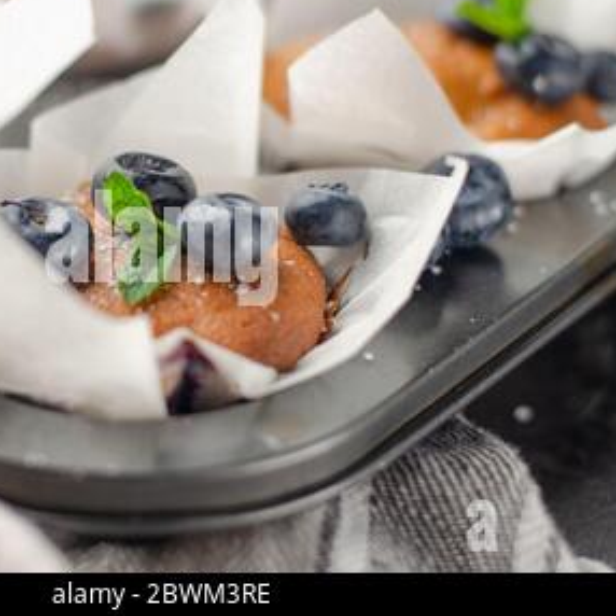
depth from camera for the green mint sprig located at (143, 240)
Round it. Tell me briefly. The camera is 15 inches from the green mint sprig located at (143, 240).
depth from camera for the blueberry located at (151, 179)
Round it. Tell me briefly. The camera is 16 inches from the blueberry located at (151, 179).
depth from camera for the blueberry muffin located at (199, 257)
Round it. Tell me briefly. The camera is 15 inches from the blueberry muffin located at (199, 257).
